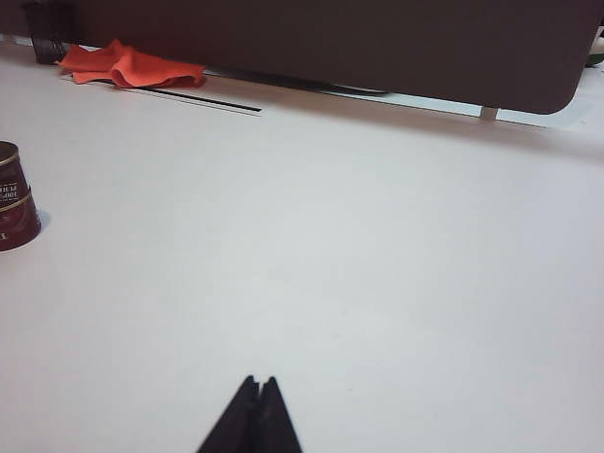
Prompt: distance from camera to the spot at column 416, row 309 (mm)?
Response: 315

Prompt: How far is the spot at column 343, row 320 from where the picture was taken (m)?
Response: 0.303

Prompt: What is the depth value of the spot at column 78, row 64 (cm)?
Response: 79.4

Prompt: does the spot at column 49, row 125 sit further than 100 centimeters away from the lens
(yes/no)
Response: No.

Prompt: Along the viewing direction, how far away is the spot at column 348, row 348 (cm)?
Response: 28.3

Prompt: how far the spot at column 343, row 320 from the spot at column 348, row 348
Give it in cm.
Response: 2.5

